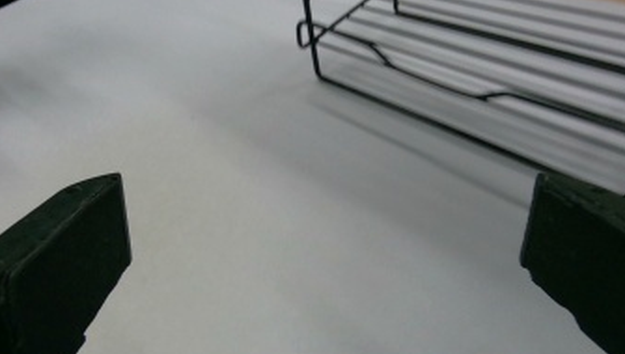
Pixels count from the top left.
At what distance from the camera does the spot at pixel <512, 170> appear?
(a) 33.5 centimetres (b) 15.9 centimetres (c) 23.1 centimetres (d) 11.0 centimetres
(c)
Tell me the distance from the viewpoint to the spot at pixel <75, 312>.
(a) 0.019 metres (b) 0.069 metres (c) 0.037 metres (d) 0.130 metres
(b)
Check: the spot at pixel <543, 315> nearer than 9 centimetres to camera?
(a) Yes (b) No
(b)
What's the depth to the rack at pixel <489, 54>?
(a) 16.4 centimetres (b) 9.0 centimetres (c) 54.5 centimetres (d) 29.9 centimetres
(d)
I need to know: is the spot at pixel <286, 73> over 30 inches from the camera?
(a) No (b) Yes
(a)
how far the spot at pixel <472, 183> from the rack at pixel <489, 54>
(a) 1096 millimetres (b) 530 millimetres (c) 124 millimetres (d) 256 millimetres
(c)
